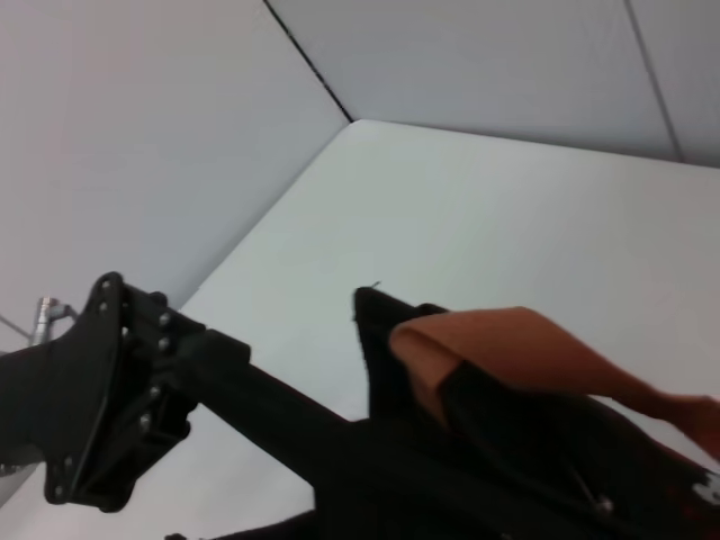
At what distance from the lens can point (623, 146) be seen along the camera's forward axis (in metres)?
0.518

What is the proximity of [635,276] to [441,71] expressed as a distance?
25.7cm

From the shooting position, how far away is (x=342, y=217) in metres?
0.664

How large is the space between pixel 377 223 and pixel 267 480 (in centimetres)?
24.4

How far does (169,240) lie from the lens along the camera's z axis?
0.714 metres

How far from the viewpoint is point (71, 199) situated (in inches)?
25.41

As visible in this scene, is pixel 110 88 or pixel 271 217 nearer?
pixel 110 88

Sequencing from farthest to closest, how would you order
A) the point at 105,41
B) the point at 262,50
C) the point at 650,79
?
the point at 262,50
the point at 105,41
the point at 650,79

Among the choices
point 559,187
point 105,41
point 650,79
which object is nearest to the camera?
point 650,79

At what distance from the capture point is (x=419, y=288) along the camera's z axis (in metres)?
0.538

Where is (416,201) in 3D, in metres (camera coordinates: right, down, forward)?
(0.044, -0.063, 0.615)

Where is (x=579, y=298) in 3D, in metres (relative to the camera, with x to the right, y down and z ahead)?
(0.138, 0.018, 0.446)

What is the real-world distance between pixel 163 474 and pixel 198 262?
0.776 feet

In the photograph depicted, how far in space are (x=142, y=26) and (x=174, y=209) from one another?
17.8 centimetres

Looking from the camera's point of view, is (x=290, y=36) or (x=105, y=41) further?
(x=290, y=36)

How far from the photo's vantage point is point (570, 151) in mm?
544

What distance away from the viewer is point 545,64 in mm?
496

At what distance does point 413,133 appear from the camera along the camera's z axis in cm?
69.1

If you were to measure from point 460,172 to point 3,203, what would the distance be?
40.8 cm

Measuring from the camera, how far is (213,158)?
71.4cm

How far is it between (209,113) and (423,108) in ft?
0.714

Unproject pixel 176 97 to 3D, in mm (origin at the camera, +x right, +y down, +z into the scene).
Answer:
(-188, -171, 673)

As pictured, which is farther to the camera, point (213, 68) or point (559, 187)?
point (213, 68)
